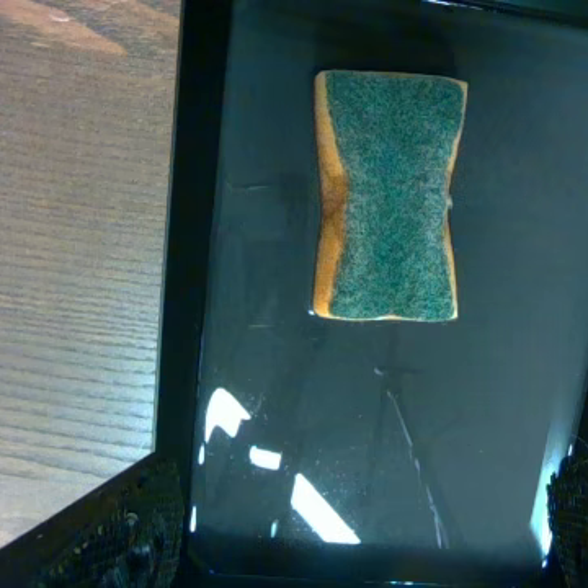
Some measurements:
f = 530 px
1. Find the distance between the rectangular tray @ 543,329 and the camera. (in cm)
about 23.6 centimetres
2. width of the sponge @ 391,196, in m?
about 0.049 metres
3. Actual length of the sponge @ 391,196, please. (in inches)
about 3.5 inches
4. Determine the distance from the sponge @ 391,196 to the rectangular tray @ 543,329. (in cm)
about 9.9 centimetres
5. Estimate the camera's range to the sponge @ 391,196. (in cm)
about 18.7 centimetres
